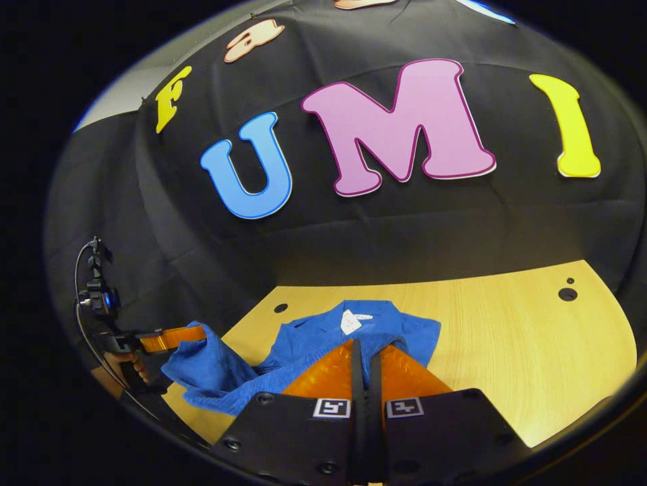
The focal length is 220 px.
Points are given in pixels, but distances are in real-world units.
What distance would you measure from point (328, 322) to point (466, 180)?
511mm

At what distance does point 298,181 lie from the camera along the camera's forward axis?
0.532 meters

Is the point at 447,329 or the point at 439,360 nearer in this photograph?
the point at 439,360

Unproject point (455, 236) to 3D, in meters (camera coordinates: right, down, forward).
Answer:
(0.309, -0.019, 0.440)

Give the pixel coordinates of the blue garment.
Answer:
(318, 348)

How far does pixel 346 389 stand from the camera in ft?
0.245

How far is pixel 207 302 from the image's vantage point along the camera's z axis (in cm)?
88.9

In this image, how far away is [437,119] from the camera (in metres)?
0.314

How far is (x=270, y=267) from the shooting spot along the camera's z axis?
78.5cm

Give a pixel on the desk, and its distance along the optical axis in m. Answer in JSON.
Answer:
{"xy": [513, 350], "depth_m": 0.224}

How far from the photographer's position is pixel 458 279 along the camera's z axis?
50.2cm

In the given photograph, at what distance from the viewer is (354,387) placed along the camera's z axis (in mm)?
76

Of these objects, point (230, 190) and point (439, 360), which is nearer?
point (439, 360)

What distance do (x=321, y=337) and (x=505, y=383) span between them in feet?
1.389

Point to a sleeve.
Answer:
[206,370]

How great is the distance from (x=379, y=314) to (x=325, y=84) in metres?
0.635

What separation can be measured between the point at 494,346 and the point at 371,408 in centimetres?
37.9

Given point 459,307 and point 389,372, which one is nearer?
point 389,372

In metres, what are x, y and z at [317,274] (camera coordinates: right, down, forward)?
(-0.020, 0.117, 0.708)

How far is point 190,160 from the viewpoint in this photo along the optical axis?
0.628m
